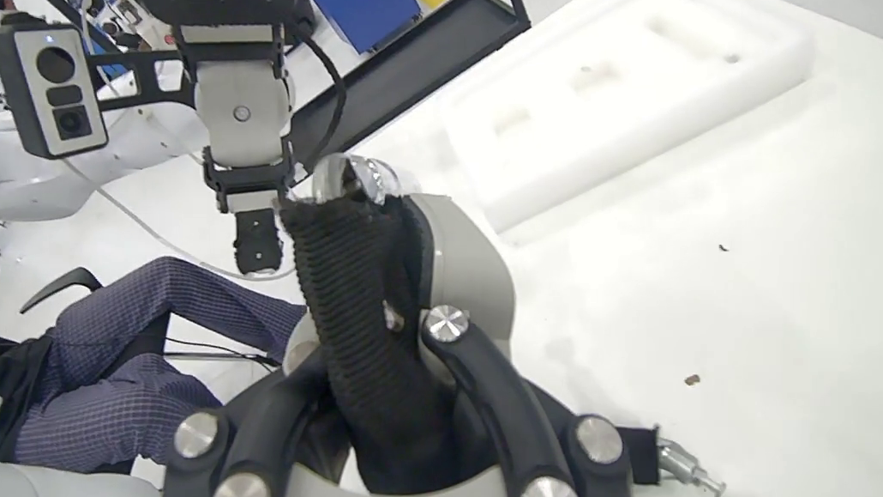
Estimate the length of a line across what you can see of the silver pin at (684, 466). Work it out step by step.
Actual size ≈ 4.3 cm
Edge pixels: (658, 451), (725, 489)
Size in pixels = √((725 − 658)² + (489 − 451)²) = 77 px
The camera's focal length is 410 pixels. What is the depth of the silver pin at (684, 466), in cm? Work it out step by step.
Distance from the camera = focal length × actual size ÷ size in pixels = 410 × 4.3 ÷ 77 = 22.9 cm
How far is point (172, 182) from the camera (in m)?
2.810
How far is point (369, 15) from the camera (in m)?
2.223
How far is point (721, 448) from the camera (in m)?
0.235
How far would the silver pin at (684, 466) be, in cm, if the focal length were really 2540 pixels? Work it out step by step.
Distance from the camera = focal length × actual size ÷ size in pixels = 2540 × 4.3 ÷ 77 = 141.8 cm
